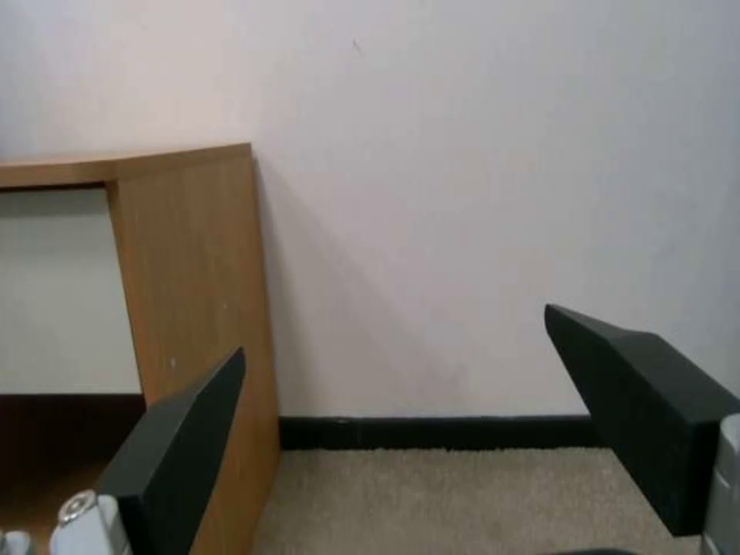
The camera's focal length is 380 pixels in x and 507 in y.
In this image, the depth of the spot at 39,526 is roughly 50 centimeters.
The depth of the spot at 603,127 is 56 centimeters.
From where the picture was taken, the spot at 458,313 is about 64 centimeters away.
